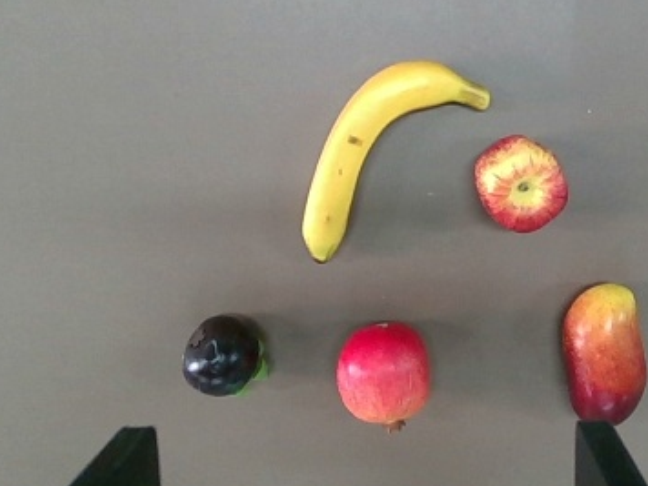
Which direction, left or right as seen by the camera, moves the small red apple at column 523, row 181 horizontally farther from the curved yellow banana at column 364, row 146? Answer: right
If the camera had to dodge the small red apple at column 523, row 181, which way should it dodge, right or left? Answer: left
